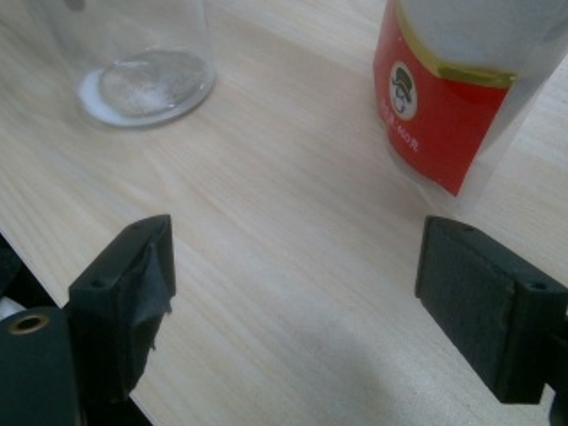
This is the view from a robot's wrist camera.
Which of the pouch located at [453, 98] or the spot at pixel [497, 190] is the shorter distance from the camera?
the pouch located at [453, 98]
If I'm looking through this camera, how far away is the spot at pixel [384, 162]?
18.6 centimeters
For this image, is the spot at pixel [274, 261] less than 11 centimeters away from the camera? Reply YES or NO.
NO
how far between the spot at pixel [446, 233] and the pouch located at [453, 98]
6.0 centimeters
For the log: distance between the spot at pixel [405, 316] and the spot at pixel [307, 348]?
3.8 centimeters
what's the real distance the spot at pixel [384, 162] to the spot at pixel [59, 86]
19.5 centimeters
